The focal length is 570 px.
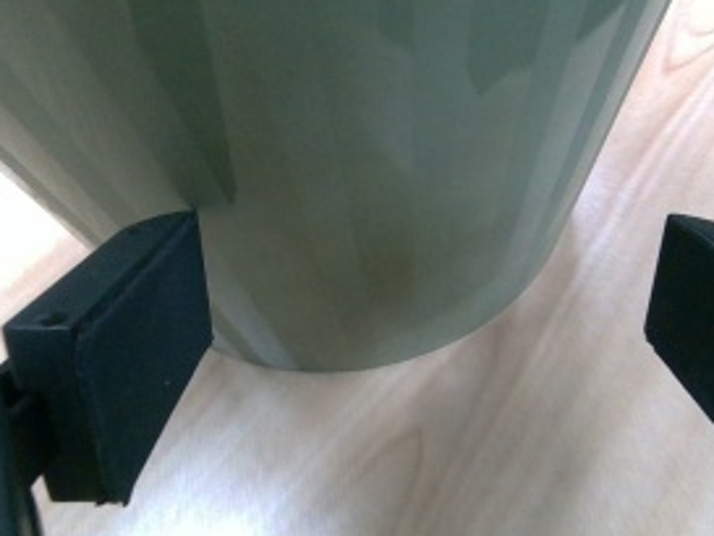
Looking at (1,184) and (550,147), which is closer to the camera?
(550,147)

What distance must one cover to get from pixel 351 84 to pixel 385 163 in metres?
0.018

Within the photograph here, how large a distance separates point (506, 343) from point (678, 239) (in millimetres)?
86

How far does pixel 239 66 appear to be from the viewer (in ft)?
0.266

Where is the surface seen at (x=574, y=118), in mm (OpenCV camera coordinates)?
(44, -30, 111)

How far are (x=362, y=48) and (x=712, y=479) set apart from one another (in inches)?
5.58

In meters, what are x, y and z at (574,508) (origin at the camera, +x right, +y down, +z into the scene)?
(0.056, 0.062, 0.143)

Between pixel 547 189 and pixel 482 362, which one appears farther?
pixel 482 362

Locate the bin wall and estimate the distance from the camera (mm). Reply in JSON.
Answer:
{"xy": [367, 145], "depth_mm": 95}

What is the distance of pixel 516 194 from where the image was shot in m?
0.123

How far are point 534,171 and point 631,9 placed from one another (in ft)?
0.119

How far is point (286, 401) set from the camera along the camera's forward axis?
16.8 cm

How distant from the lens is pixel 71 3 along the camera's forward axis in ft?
0.246

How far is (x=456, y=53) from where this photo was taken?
8.4 centimetres

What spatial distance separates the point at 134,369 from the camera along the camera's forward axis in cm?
7.7

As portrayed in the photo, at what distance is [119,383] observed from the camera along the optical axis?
0.240ft

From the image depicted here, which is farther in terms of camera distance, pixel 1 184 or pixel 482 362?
pixel 1 184

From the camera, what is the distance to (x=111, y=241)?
0.086 meters
